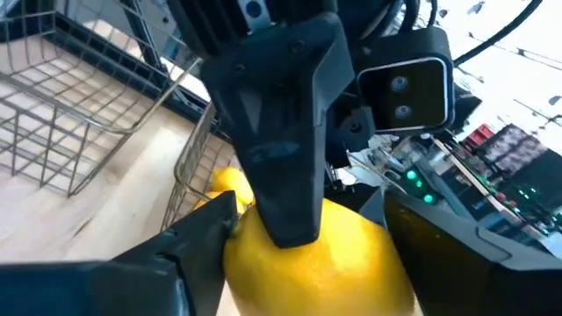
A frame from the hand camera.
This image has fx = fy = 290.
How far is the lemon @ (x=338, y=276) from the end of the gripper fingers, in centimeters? About 4 centimeters
